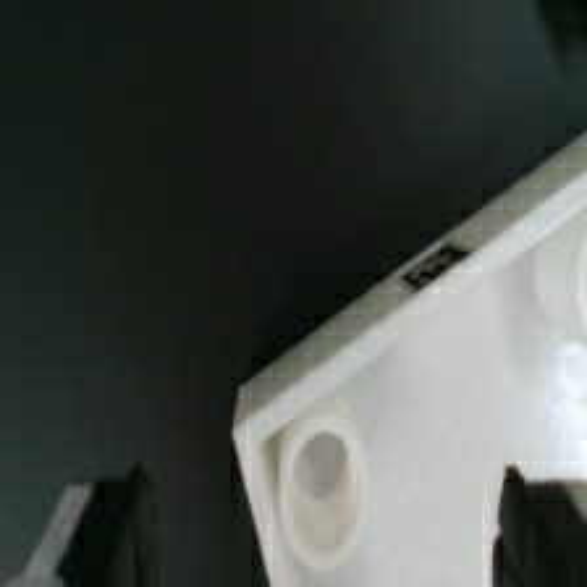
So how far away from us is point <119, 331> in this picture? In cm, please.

16.7 centimetres

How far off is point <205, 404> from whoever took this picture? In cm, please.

17.2 centimetres

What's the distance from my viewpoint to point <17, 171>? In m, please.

0.161 metres

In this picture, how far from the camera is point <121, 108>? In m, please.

0.161 metres

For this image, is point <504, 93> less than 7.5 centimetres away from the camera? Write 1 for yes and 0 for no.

0

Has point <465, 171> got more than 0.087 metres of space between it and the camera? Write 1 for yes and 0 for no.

1

